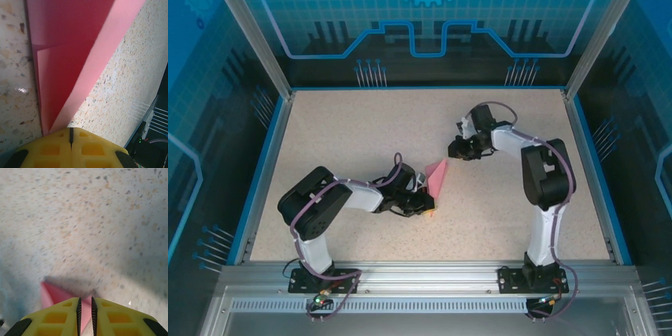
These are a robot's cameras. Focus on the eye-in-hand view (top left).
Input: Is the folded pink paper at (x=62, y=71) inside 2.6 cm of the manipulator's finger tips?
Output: no
